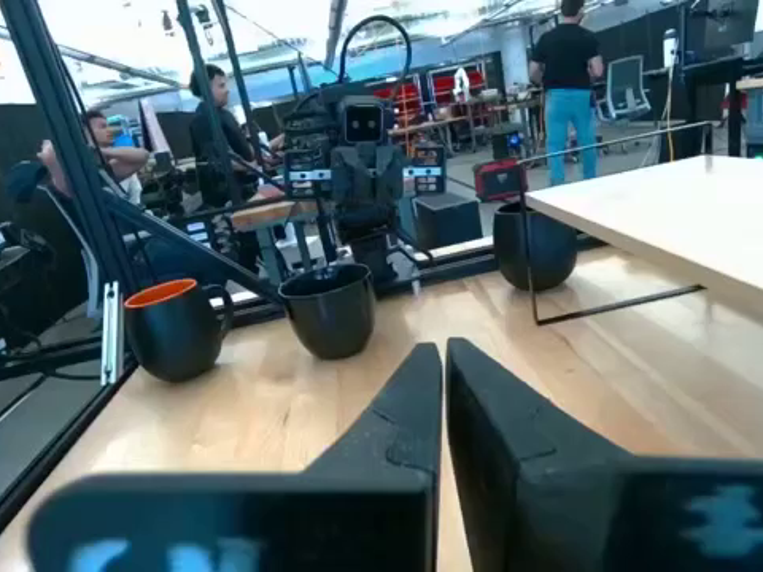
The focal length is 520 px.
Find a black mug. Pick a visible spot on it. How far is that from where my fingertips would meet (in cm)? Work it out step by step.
Where the fingertips would meet: pixel (436, 375), depth ≈ 10.9 cm
Black mug: pixel (328, 294), depth ≈ 55.4 cm
Forward = object depth − fingertip depth = 55.4 − 10.9 = 44.5 cm
Right of the fingertips ≈ -7.3 cm
Down from the fingertips ≈ -1.0 cm
Total distance = √(forward² + right² + down²) = √(44.5² + (-7.3)² + (-1.0)²) = 45.1 cm
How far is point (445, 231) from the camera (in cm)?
192.4
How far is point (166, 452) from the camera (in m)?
0.46
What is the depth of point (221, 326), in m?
0.71
